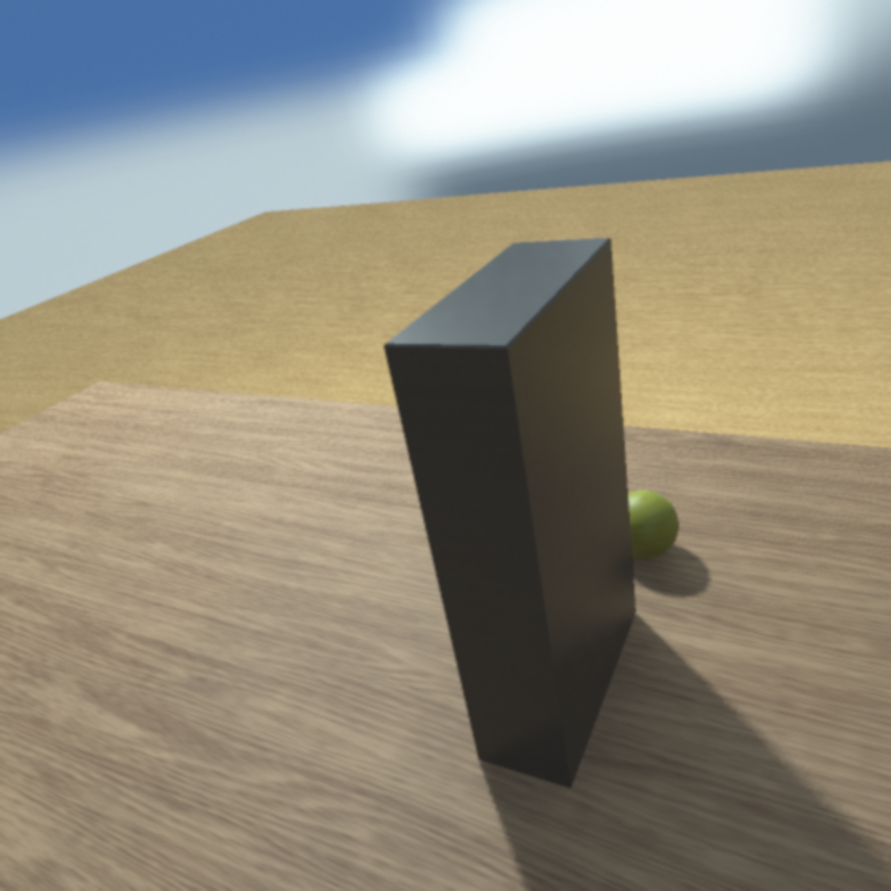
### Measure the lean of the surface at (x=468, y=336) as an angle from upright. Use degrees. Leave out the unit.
89

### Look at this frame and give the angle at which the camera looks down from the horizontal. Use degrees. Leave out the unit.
28

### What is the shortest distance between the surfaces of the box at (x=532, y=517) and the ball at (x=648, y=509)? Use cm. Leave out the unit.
3.4

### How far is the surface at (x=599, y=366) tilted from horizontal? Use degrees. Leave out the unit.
90

